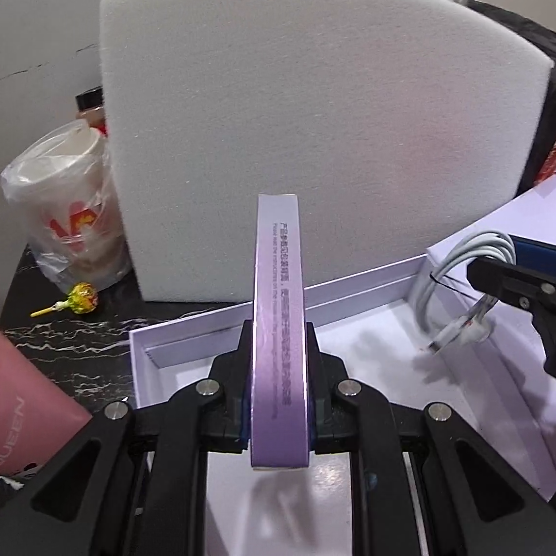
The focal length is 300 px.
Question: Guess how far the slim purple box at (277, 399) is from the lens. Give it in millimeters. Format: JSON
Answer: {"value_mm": 69}

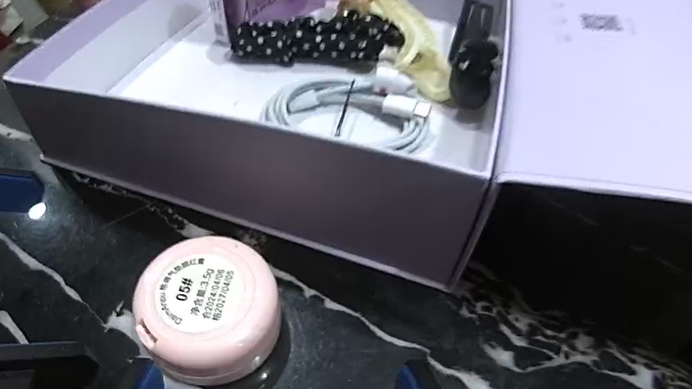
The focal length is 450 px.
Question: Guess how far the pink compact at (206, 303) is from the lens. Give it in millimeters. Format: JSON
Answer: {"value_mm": 137}

